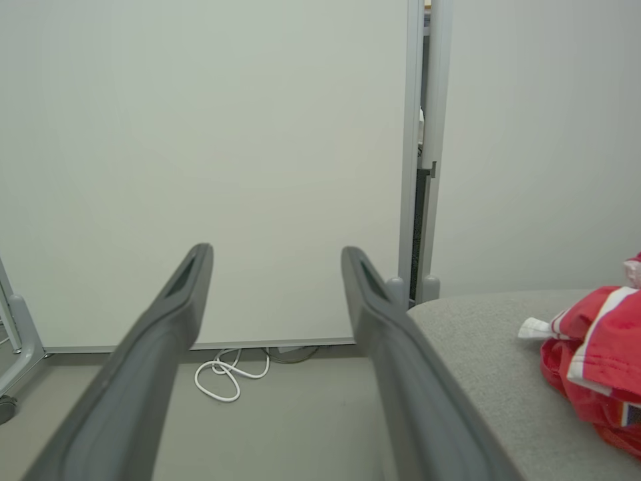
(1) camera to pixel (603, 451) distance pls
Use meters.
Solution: About 0.253 meters from the camera.
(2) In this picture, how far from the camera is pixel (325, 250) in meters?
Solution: Approximately 0.748 meters.
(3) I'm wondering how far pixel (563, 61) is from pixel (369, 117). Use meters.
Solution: Close to 0.367 meters.
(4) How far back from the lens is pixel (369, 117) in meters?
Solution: It's 0.653 meters away.
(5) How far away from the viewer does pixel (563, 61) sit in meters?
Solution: I'd estimate 0.638 meters.
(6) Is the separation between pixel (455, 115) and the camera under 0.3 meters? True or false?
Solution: false
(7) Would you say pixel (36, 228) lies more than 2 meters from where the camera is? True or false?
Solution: false
